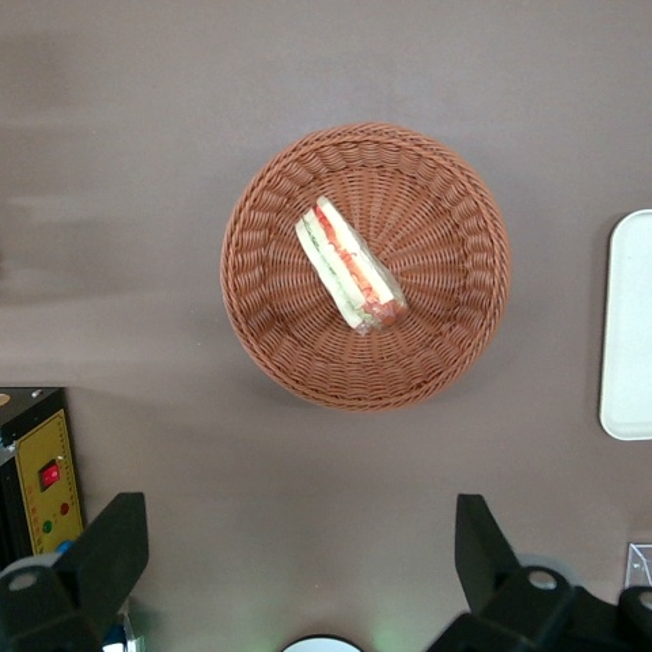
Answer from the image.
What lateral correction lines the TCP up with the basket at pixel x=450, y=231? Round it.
Right 13cm

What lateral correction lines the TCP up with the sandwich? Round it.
Right 2cm

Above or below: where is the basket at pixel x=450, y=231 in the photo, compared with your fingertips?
Above

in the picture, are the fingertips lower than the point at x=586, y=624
No

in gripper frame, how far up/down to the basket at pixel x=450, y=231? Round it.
Up 9cm

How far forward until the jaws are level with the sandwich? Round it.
34cm

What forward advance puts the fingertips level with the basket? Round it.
42cm

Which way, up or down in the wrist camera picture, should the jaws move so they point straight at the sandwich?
Up

